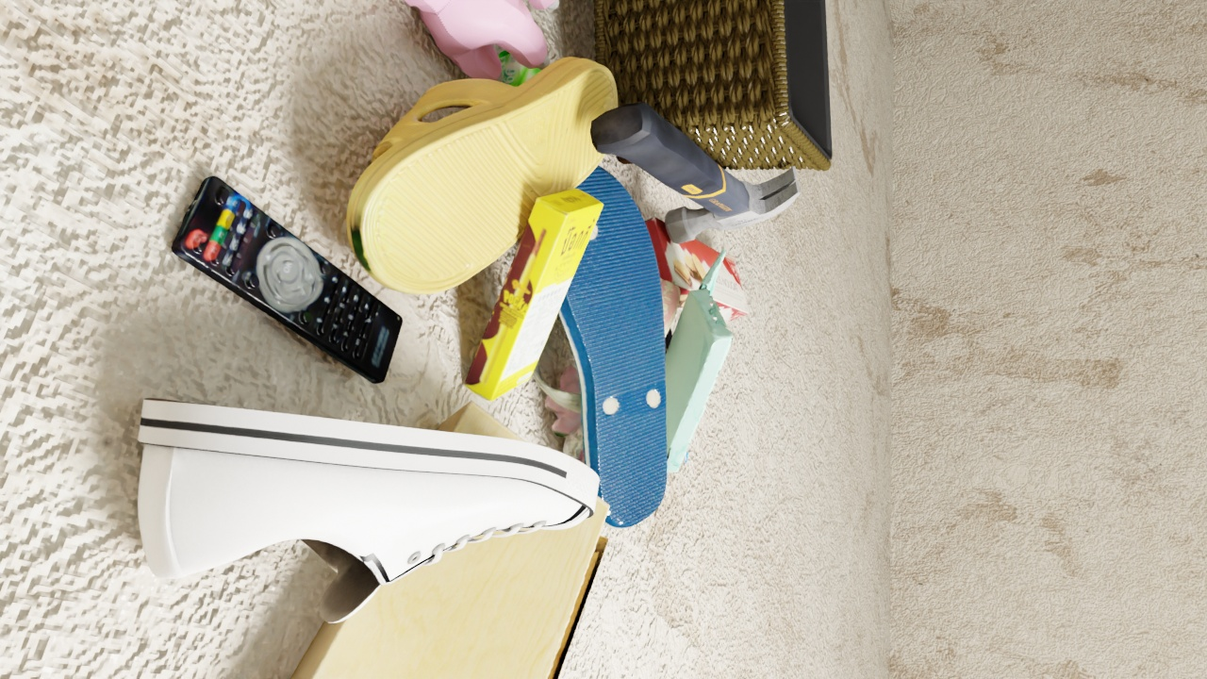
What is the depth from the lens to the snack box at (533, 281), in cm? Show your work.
Edges: (577, 189), (491, 400)
True span across the line of sight ≈ 15.7 cm
Span in pixels = √((577 − 491)² + (400 − 189)²) = 228 px
Focal length ≈ 870 px
Depth = focal length × true span ÷ span in pixels = 870 × 15.7 ÷ 228 = 59.9 cm
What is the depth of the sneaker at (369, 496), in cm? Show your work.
Edges: (140, 464), (592, 514)
True span across the line of sight ≈ 22.9 cm
Span in pixels = √((592 − 140)² + (514 − 464)²) = 455 px
Depth = focal length × true span ÷ span in pixels = 870 × 22.9 ÷ 455 = 43.8 cm
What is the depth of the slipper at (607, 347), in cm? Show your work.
Edges: (600, 166), (623, 526)
True span across the line of sight ≈ 29.0 cm
Span in pixels = √((623 − 600)² + (526 − 166)²) = 361 px
Depth = focal length × true span ÷ span in pixels = 870 × 29.0 ÷ 361 = 69.9 cm
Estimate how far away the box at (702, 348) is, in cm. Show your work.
Edges: (723, 252), (669, 471)
True span across the line of sight ≈ 21.5 cm
Span in pixels = √((723 − 669)² + (471 − 252)²) = 226 px
Depth = focal length × true span ÷ span in pixels = 870 × 21.5 ÷ 226 = 82.8 cm
